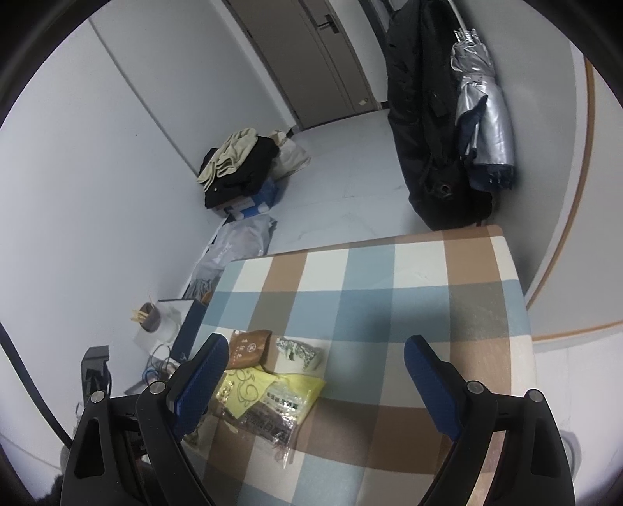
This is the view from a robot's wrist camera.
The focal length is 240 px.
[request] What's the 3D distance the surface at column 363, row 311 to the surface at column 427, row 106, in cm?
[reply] I'd say 29 cm.
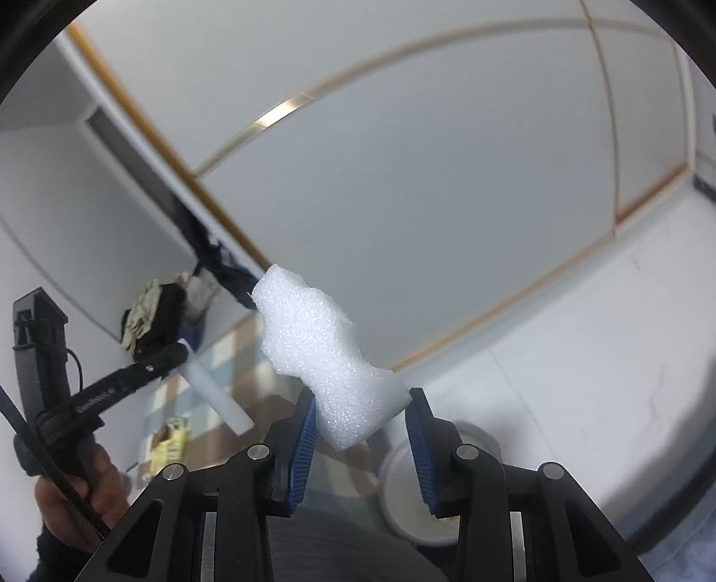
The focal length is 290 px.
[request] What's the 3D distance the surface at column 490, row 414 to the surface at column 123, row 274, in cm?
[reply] I'd say 218 cm.
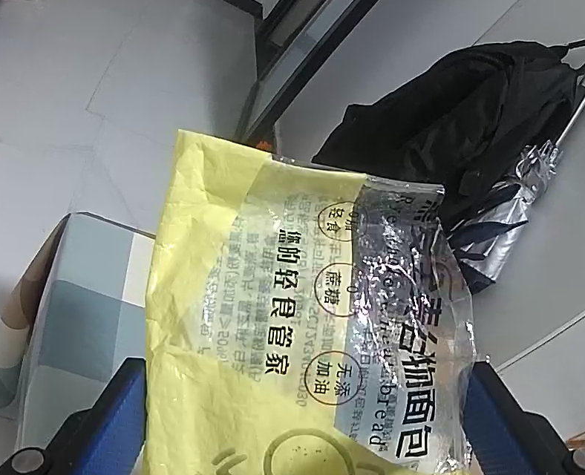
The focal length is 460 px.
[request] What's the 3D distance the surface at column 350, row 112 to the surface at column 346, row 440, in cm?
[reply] I'd say 72 cm.
